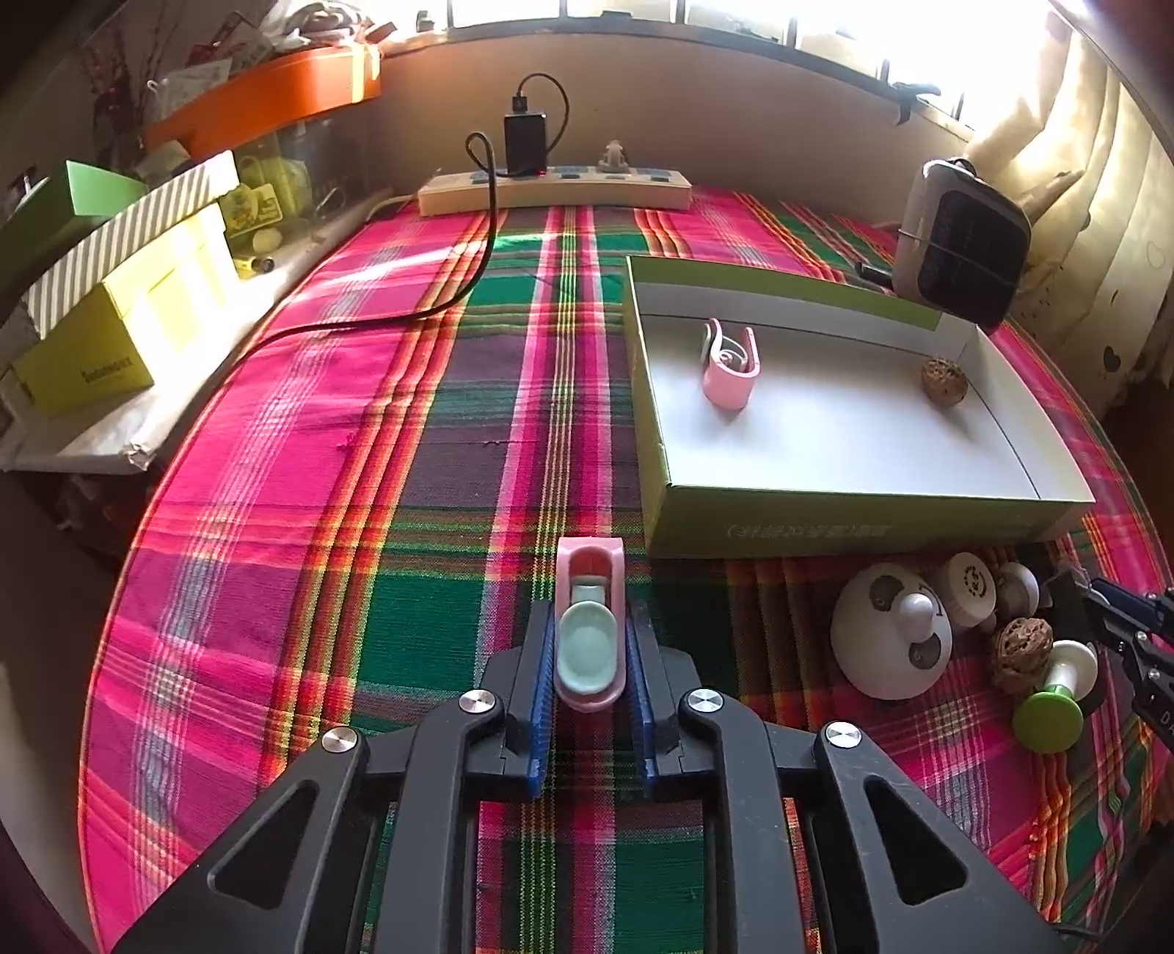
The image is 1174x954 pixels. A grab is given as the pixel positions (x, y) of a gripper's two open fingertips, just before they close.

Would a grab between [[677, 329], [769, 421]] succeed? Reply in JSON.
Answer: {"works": true}

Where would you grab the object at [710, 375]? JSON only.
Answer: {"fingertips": [[675, 361], [772, 379]]}

